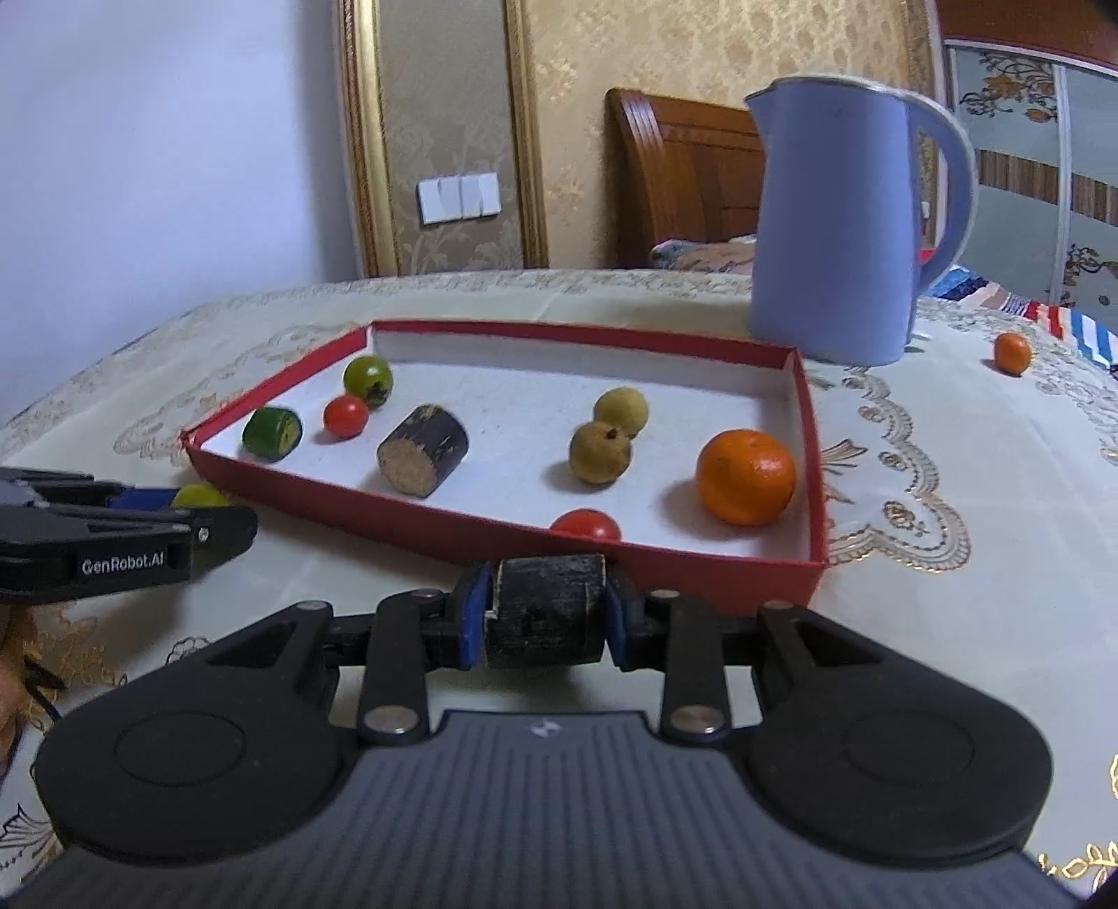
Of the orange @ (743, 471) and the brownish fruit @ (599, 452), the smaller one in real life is the brownish fruit.
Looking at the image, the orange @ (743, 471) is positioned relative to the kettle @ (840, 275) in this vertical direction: down.
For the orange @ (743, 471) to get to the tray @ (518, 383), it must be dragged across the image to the left.
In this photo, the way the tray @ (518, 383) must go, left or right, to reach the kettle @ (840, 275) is right.
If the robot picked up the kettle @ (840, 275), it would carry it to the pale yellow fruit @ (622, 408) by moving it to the left in the frame.
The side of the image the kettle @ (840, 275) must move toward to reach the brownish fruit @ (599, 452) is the left.
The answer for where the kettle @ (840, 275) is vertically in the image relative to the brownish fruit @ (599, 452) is up.
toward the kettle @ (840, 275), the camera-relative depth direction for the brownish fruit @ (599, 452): farther
